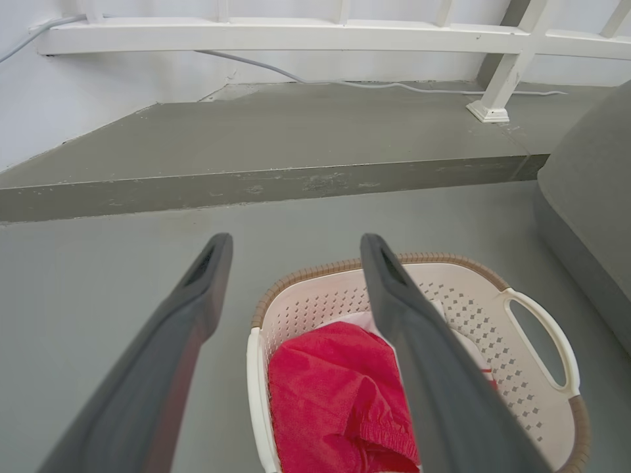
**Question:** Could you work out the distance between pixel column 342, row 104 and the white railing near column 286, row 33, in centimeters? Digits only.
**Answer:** 24.8

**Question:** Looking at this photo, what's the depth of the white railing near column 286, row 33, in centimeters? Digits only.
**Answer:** 49.8

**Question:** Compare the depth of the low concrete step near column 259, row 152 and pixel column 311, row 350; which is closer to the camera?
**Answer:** pixel column 311, row 350

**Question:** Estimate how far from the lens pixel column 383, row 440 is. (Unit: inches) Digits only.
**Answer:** 12.5

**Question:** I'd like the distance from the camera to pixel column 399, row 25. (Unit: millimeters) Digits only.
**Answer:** 545

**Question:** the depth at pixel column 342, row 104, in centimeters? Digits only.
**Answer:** 72.0

